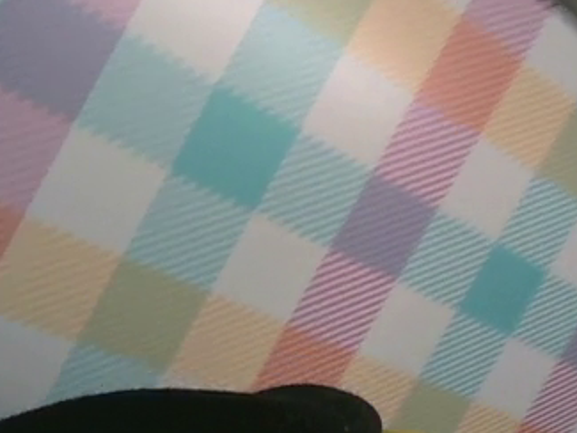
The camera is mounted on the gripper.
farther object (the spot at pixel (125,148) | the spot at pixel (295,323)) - the spot at pixel (295,323)
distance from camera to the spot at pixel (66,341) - 64 cm
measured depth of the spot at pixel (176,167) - 62 cm
